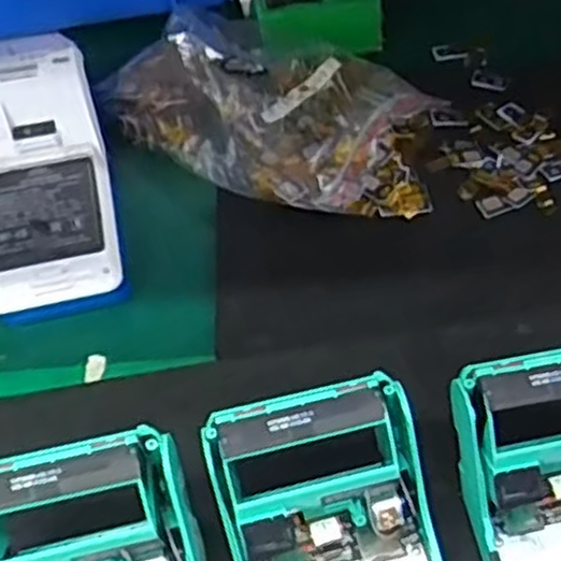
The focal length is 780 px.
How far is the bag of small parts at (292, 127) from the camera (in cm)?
53.3
